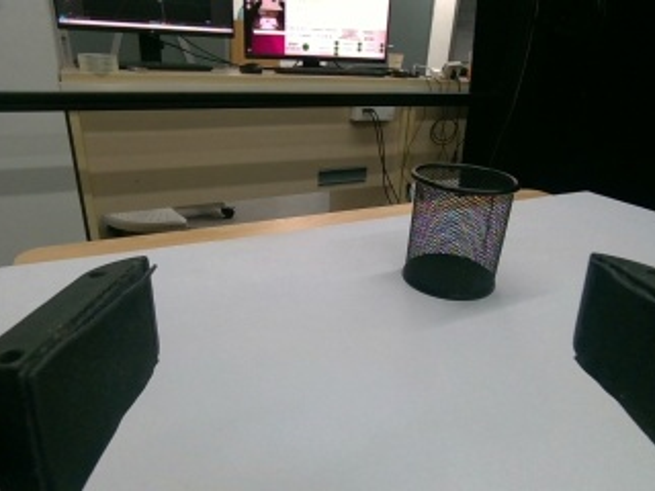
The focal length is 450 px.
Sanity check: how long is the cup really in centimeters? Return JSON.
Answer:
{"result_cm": 12.6}
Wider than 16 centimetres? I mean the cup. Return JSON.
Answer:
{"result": false}
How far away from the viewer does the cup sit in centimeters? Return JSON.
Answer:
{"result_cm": 35.6}
